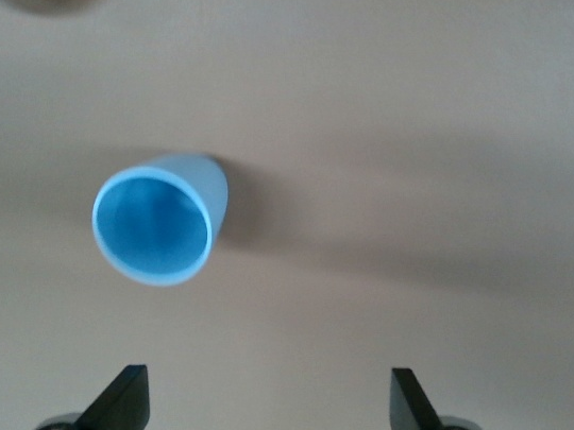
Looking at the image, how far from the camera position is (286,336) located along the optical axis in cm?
41.5

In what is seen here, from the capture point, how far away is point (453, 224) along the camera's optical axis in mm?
360

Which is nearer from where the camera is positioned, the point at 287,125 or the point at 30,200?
the point at 287,125

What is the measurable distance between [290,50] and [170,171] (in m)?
0.138

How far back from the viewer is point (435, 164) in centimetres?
34.3

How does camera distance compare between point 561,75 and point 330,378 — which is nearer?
point 561,75

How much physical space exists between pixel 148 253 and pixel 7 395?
331 millimetres

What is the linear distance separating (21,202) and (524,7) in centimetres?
45.0

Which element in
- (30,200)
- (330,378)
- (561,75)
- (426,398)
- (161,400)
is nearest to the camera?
(426,398)

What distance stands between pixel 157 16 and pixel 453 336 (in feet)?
1.276

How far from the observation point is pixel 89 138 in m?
0.358

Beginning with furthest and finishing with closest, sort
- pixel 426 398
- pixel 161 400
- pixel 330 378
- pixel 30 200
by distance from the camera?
1. pixel 161 400
2. pixel 330 378
3. pixel 30 200
4. pixel 426 398

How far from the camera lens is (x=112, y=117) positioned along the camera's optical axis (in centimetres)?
35.0

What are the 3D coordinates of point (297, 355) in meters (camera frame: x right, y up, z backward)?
(0.011, -0.146, -0.423)

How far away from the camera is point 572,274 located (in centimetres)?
36.8

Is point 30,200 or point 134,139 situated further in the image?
point 30,200

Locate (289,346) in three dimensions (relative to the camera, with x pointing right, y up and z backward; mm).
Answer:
(3, -136, -420)

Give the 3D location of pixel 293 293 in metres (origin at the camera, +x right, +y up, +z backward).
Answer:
(0.007, -0.076, -0.397)

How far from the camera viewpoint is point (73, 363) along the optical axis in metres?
0.451

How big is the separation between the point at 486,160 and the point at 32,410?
55.8cm

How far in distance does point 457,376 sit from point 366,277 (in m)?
0.155

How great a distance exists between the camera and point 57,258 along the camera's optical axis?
40.4 cm

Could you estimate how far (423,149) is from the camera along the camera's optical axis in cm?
33.9
